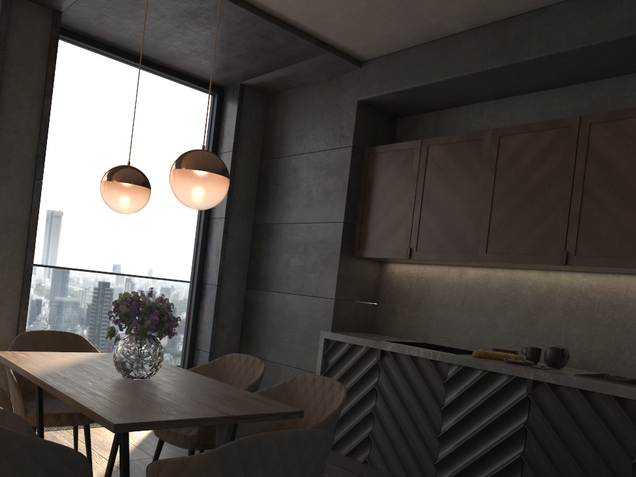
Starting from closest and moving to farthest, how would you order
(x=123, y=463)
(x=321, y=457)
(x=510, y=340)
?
1. (x=321, y=457)
2. (x=123, y=463)
3. (x=510, y=340)

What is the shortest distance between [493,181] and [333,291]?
146 cm

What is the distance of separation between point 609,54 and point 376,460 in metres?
2.85

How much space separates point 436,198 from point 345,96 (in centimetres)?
122

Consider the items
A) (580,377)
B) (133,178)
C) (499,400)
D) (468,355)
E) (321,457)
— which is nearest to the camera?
(321,457)

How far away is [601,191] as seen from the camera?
3.24 m

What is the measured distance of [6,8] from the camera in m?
4.01

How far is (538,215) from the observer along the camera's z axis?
349 centimetres

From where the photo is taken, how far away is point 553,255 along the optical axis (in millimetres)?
3376

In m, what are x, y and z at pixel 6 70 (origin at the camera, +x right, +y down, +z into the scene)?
(-2.11, -1.13, 4.02)

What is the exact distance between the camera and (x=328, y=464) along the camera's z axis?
4.07 meters

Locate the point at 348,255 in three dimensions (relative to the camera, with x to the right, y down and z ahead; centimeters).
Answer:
(24, 14, 454)

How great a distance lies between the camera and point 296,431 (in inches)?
63.6

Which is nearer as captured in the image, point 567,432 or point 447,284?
point 567,432

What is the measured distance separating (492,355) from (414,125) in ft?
6.88

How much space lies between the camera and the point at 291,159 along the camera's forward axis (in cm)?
510

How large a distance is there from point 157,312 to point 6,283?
2.12 meters

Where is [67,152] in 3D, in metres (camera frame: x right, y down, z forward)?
(-1.94, -0.66, 4.54)

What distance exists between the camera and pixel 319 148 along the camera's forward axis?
4.85 metres

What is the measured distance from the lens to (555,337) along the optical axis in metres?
3.63

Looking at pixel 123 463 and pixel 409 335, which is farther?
pixel 409 335

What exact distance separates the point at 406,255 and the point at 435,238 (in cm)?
25

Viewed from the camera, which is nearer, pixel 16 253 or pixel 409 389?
pixel 409 389
